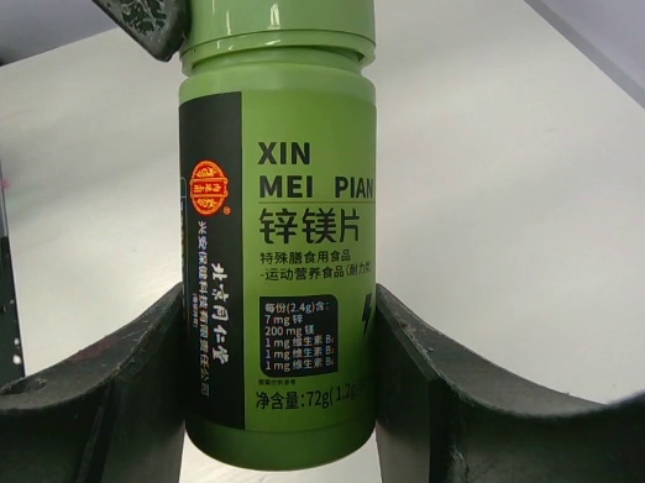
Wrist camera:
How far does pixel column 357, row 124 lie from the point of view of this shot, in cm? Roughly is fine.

Approximately 11 centimeters.

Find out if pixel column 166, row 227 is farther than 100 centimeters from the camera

No

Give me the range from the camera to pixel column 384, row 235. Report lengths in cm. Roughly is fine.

Somewhere near 49 centimeters.

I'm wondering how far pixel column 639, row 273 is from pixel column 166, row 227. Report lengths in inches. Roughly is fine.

roughly 18 inches

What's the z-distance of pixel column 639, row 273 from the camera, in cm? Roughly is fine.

46 centimeters, roughly.

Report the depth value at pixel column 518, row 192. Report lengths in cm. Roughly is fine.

Maybe 51 centimeters.

